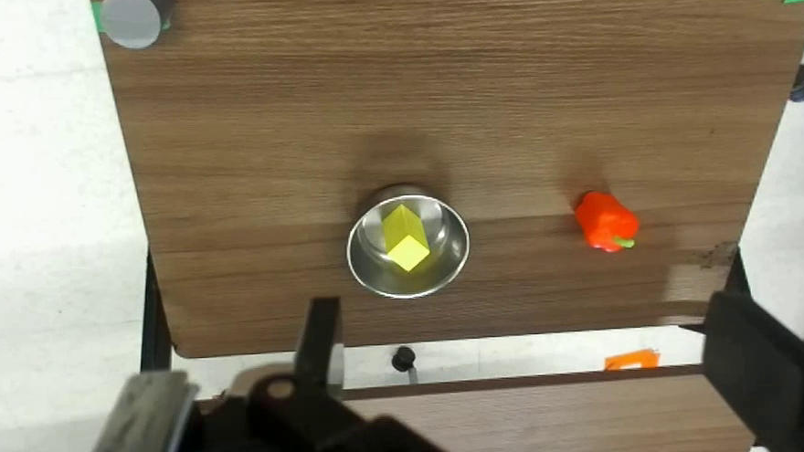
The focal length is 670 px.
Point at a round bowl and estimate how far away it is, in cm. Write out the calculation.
Pixel: (407, 289)
Edges: (346, 247), (470, 247)
Size in the image = 470 - 346 = 124 px
Physical size ≈ 12.7 cm
Distance = focal length × physical size / size in the image = 670 × 12.7 / 124 = 68.6 cm
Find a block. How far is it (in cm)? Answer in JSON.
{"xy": [407, 239], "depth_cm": 64.9}
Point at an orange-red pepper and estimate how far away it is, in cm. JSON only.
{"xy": [605, 220], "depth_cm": 64.8}
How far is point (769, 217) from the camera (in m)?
1.699
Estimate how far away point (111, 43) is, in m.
0.562
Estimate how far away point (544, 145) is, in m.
0.656
